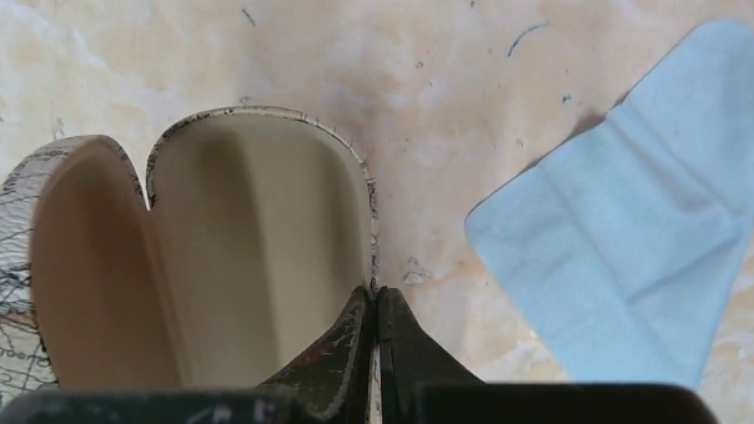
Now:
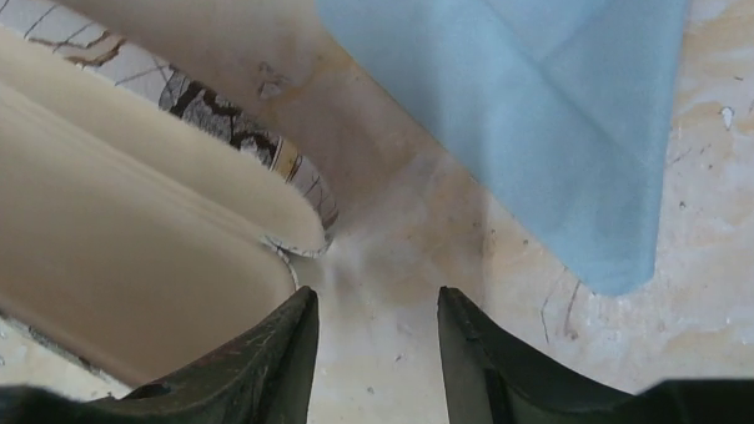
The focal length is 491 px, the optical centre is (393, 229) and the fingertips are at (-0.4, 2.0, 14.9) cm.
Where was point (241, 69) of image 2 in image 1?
[392, 257]
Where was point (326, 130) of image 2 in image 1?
[453, 316]
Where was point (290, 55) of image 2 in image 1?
[436, 256]
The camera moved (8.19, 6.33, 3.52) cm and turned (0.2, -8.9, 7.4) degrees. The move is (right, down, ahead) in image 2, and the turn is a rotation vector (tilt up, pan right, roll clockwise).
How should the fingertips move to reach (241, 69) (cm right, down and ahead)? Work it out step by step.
Same point in image 1: (392, 257)
Lens distortion: small
Without the rotation = (392, 257) rotated by (-0.2, 8.9, -7.4) degrees = (472, 254)
Shift in x = 472 - 241 = 231 px
Pixels from centre = 472 - 393 = 79 px
Depth = (focal length × move right - pixels from centre × move ahead) / shift = (491 × 8.19 - 79 × 3.52) / 231 = (4021.29 - 278.08) / 231 = 3743.21 / 231 = 16.2 cm
Right of the camera = (x - centre x) × depth / focal length = (241 - 393) × 16.2 / 491 = -5.0 cm
Down from the camera = (y - centre y) × depth / focal length = (69 - 229) × 16.2 / 491 = -5.3 cm
From the fingertips = (right, down, depth) - fingertips = (-5.0, -5.3, 16.2) - (-0.4, 2.0, 14.9) = (-4.6, -7.3, 1.3) cm
Between the fingers? no
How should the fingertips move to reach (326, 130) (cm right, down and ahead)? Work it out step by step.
Same point in image 1: (453, 316)
Lens distortion: small
Without the rotation = (453, 316) rotated by (-0.2, 8.9, -7.4) degrees = (544, 307)
Shift in x = 544 - 326 = 218 px
Pixels from centre = 544 - 393 = 151 px
Depth = (focal length × move right - pixels from centre × move ahead) / shift = (491 × 8.19 - 151 × 3.52) / 218 = (4021.29 - 531.52) / 218 = 3489.77 / 218 = 16.0 cm
Right of the camera = (x - centre x) × depth / focal length = (326 - 393) × 16.0 / 491 = -2.2 cm
Down from the camera = (y - centre y) × depth / focal length = (130 - 229) × 16.0 / 491 = -3.2 cm
From the fingertips = (right, down, depth) - fingertips = (-2.2, -3.2, 16.0) - (-0.4, 2.0, 14.9) = (-1.8, -5.2, 1.1) cm
Between the fingers? no
